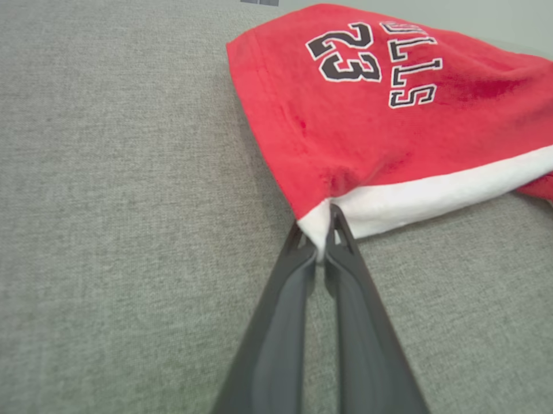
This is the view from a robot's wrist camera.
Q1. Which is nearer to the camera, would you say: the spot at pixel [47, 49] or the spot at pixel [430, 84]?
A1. spot at pixel [430, 84]

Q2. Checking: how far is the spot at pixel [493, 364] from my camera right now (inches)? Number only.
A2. 4.0

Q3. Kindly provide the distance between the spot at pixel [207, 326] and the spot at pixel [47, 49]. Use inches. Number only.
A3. 7.3

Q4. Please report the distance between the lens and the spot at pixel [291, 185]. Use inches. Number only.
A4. 3.8

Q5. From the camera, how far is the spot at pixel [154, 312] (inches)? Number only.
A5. 3.8

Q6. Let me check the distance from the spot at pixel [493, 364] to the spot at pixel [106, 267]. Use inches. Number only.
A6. 5.9

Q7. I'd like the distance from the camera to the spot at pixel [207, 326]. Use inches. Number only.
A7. 3.8

